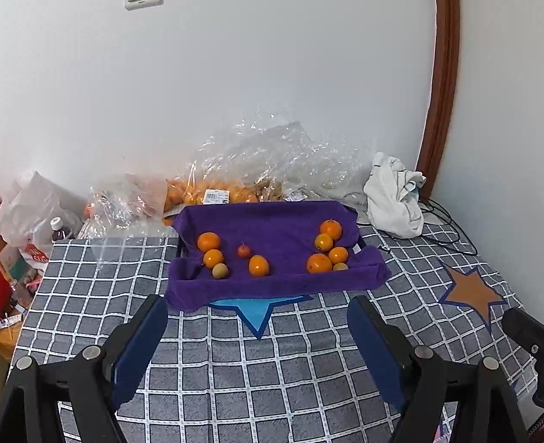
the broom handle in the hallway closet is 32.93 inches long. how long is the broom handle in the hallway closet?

32.93 inches

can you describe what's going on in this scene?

a table with a checkered cloth stands against a pale wall, and a purple cloth on it holds several round fruits, mostly orange. clear plastic bags sit behind it, with a crumpled white cloth and a black cable off to the right. two dark gripper parts reach in from the bottom corners.

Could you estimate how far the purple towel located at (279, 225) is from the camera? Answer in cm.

about 53.4 centimetres

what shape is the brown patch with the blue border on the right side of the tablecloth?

a star

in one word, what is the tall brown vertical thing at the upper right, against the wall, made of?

wood

